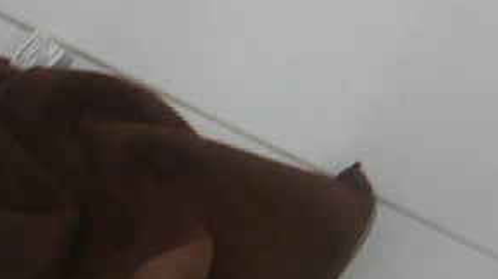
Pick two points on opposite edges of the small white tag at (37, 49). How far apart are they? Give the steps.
True span ~ 3.2 cm
Edge pixels: (17, 50), (65, 48)
Span in the image = sqrt((65 - 17)**2 + (50 - 48)**2) = 48 px
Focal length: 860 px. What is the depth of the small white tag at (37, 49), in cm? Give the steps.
Distance = focal length * true span / span in the image = 860 * 3.2 / 48 = 57.3 cm
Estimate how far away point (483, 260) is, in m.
0.542
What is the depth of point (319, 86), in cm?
57.2
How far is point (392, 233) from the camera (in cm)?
54.6
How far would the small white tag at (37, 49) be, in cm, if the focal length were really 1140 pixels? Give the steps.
Distance = focal length * true span / span in the image = 1140 * 3.2 / 48 = 76.0 cm
